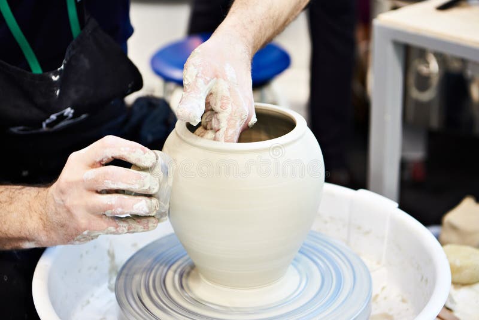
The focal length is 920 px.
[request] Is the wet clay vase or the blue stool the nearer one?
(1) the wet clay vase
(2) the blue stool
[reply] (1)
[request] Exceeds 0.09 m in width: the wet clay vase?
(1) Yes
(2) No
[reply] (1)
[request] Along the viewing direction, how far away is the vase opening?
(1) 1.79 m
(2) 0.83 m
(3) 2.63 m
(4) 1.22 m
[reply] (4)
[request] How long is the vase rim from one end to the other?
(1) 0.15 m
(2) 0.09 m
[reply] (1)
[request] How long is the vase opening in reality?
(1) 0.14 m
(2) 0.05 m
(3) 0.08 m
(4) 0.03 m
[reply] (1)
